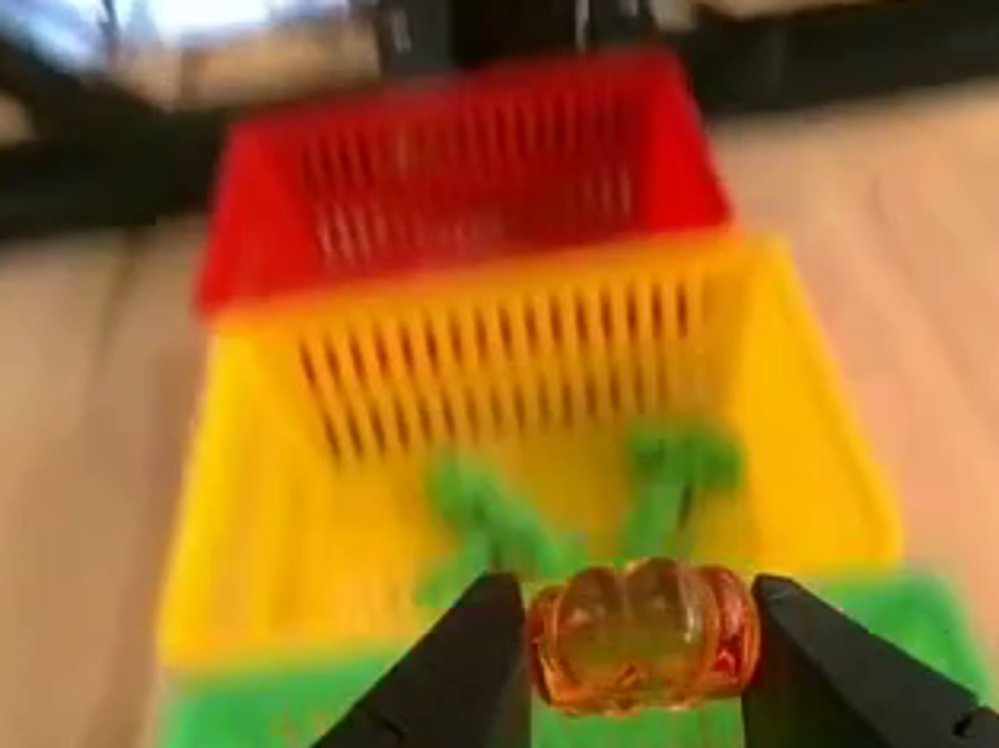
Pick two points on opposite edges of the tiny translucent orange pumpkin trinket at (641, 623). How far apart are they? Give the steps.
Real span ~ 1.4 cm
Edge pixels: (637, 562), (648, 708)
Span in pixels = sqrt((648 - 637)**2 + (708 - 562)**2) = 146 px
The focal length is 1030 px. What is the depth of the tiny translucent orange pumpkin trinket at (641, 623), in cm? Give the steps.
Distance from the camera = focal length * real span / span in pixels = 1030 * 1.4 / 146 = 9.9 cm
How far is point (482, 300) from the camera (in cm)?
27.9
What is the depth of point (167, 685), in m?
0.201
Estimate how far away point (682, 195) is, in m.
0.326
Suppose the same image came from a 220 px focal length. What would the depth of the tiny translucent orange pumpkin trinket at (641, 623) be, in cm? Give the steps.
Distance from the camera = focal length * real span / span in pixels = 220 * 1.4 / 146 = 2.1 cm
